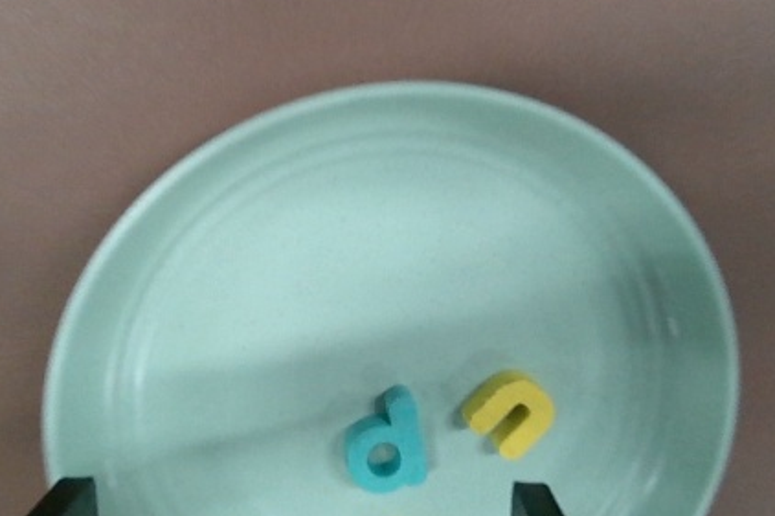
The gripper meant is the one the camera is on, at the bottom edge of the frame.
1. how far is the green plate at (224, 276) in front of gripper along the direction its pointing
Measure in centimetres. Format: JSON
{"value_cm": 4.8}
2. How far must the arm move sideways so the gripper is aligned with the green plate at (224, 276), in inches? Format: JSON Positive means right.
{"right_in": -1.1}
